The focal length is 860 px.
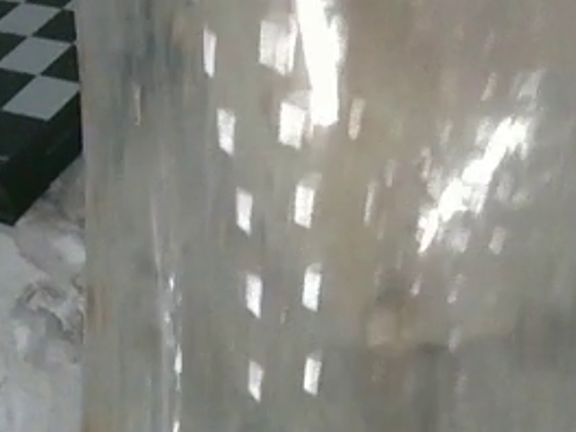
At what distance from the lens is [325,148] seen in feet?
0.27

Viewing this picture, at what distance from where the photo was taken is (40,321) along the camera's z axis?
1.612 ft

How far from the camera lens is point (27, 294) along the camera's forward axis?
1.666ft

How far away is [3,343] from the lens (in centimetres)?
48.5

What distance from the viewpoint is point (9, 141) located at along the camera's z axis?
0.55 meters

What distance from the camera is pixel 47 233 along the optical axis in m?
0.54

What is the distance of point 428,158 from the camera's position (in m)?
0.08
